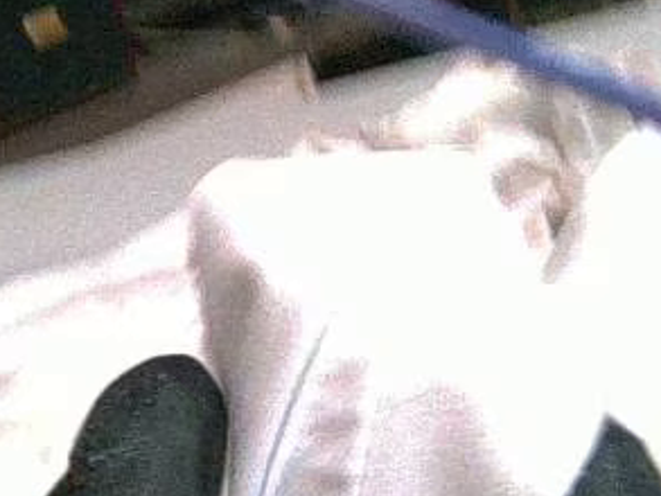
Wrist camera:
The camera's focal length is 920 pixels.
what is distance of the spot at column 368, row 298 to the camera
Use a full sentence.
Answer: In camera coordinates, the spot at column 368, row 298 has a depth of 0.083 m.
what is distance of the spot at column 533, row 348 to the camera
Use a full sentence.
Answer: In camera coordinates, the spot at column 533, row 348 has a depth of 0.077 m.
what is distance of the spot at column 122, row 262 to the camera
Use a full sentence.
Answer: In camera coordinates, the spot at column 122, row 262 has a depth of 0.425 m.
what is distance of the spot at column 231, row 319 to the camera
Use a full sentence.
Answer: In camera coordinates, the spot at column 231, row 319 has a depth of 0.090 m.
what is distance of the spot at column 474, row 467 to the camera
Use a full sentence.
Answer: In camera coordinates, the spot at column 474, row 467 has a depth of 0.069 m.
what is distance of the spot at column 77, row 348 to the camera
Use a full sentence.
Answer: In camera coordinates, the spot at column 77, row 348 has a depth of 0.363 m.
